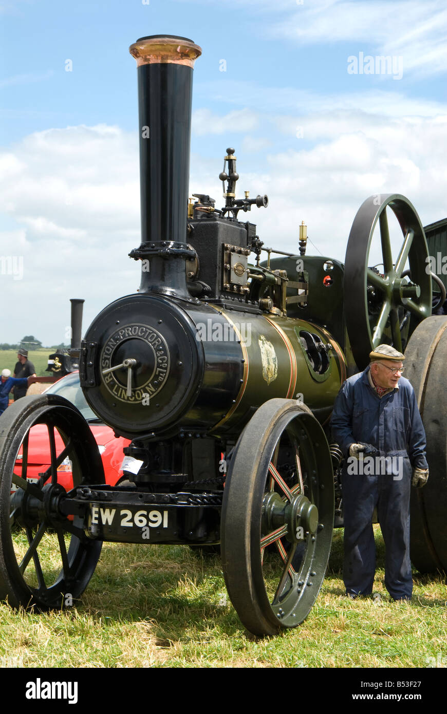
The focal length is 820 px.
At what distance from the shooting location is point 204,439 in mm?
4785

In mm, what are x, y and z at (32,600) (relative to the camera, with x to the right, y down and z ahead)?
(-976, 1247, 4219)

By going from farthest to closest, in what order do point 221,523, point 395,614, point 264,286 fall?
point 264,286 → point 395,614 → point 221,523

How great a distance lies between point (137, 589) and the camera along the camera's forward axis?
483cm

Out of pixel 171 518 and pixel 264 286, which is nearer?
pixel 171 518

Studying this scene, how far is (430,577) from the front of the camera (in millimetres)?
5184

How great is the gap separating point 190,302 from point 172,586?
1.80 metres

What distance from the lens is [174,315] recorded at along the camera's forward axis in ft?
13.8

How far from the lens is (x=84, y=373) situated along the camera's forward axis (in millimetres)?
4426

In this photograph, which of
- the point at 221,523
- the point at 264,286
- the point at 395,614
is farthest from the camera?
the point at 264,286

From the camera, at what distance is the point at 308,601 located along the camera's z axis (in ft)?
14.3

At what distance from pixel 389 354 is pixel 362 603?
1.42 metres

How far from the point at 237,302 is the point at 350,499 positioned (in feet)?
4.39

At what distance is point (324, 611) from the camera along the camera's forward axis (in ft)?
14.5

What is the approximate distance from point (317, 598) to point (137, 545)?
1.91m

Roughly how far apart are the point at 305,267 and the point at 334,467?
1.75 metres

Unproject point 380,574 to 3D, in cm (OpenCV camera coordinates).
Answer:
(105, 145, 550)

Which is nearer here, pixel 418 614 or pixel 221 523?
pixel 221 523

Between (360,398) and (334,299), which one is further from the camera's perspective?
(334,299)

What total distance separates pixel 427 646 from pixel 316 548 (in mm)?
916

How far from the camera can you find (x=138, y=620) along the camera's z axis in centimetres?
423

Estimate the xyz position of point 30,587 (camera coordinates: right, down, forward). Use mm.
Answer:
(-991, 1183, 4227)

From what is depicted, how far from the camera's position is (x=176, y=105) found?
4316mm
